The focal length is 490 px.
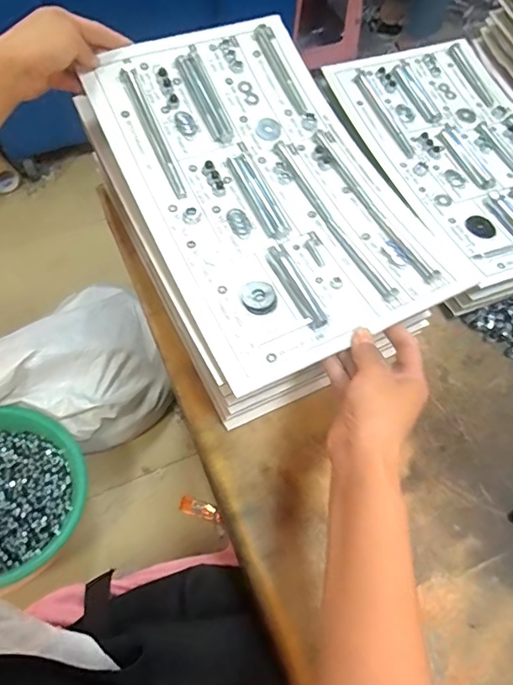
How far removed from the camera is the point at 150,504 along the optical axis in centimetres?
113.5

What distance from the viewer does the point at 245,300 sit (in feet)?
1.403

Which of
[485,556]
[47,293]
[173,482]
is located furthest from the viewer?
[47,293]

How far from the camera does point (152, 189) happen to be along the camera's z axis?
0.474 metres

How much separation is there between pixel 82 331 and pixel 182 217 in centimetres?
69.9

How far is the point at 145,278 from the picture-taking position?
558 millimetres

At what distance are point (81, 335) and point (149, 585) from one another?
0.689 m

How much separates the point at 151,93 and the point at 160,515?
0.905m

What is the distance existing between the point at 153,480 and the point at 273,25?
96.1 centimetres

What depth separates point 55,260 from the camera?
1498 millimetres

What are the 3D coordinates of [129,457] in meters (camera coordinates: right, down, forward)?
(-0.310, 0.281, 1.191)

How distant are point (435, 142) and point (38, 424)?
37.46 inches

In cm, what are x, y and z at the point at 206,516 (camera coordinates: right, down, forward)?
(-11.4, 39.5, 110.6)

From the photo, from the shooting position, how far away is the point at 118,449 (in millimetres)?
1195

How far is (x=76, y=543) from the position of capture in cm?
107.6

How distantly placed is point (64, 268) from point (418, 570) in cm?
135.4

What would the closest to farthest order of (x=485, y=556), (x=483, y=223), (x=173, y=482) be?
1. (x=485, y=556)
2. (x=483, y=223)
3. (x=173, y=482)

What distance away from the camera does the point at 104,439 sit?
112.3 centimetres

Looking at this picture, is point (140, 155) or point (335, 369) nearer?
point (335, 369)

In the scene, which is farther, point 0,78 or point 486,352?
point 486,352

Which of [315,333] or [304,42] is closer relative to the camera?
[315,333]

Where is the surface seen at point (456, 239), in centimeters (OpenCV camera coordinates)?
(22.9, -11.8, 55.6)

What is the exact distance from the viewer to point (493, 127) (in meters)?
0.659
